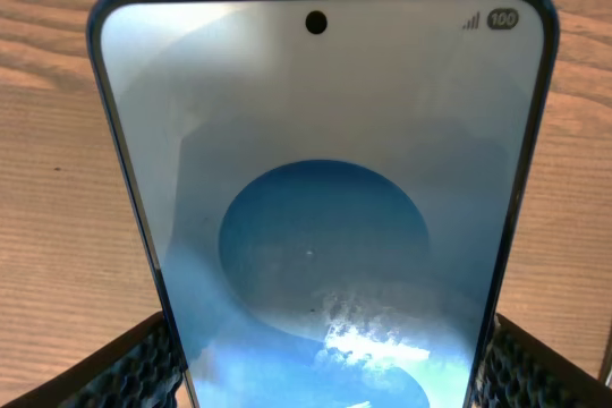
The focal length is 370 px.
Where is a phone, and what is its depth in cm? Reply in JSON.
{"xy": [324, 120], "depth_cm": 6.5}
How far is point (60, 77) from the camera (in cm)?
17.6
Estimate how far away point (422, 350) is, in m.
0.086
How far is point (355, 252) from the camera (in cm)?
7.5
